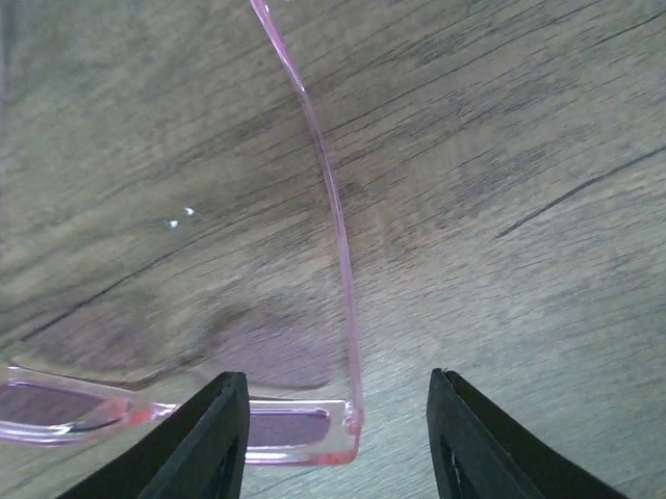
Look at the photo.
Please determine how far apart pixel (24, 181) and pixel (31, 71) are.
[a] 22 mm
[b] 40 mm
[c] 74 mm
b

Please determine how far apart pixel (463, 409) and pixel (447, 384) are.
11 mm

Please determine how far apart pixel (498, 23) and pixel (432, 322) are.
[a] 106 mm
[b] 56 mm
a

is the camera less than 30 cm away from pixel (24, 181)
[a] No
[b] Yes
b

